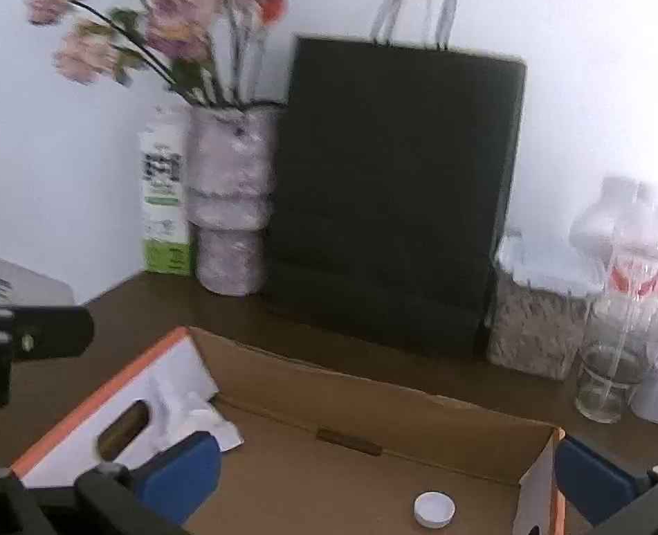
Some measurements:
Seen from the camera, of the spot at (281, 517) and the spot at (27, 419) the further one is the spot at (27, 419).
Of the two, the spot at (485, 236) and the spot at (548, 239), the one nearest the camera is the spot at (485, 236).
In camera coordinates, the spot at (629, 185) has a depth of 508 mm.
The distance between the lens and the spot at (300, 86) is 541 mm.
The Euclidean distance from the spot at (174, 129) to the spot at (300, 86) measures 207 mm.
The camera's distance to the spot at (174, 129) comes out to 652 mm.
